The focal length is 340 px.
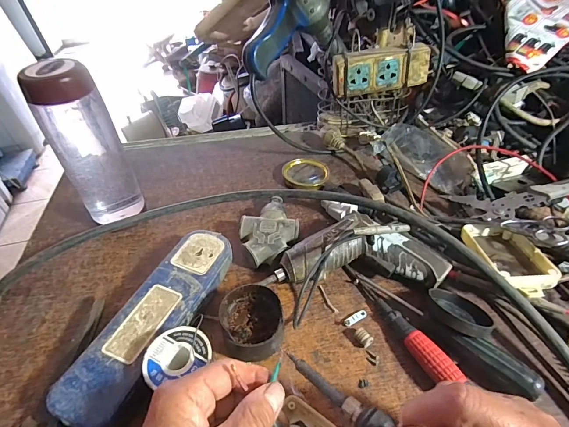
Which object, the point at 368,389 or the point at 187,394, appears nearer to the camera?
the point at 187,394

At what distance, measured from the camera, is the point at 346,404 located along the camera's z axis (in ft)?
0.69

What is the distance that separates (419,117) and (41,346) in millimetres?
571

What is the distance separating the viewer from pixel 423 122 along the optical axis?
0.54 metres

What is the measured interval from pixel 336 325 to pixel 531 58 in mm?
454

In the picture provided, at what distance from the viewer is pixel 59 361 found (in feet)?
1.00

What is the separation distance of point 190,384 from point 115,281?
0.20 meters

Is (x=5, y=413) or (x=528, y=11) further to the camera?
(x=528, y=11)

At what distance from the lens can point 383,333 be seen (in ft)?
1.08

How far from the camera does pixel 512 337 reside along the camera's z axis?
0.33 m

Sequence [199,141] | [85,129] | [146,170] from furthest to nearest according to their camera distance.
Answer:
[199,141] > [146,170] > [85,129]

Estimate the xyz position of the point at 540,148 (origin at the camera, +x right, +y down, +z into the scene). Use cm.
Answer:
(34.0, -8.6, 44.9)

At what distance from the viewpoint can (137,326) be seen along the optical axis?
0.992 feet

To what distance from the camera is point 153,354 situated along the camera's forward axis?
268 millimetres

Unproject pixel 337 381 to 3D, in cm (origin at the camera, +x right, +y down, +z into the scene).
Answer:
(4.7, 14.9, 29.8)

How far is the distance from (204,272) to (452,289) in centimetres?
26.4

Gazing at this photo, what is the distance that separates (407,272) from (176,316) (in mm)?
234

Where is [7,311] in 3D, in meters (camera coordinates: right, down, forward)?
(-0.285, 0.101, 0.348)

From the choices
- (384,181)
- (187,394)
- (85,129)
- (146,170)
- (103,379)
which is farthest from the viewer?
(146,170)

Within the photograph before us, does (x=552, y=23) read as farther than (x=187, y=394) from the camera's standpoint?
Yes

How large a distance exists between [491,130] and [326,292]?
0.36 meters

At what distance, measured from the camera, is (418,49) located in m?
0.47

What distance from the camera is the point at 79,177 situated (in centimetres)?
35.9
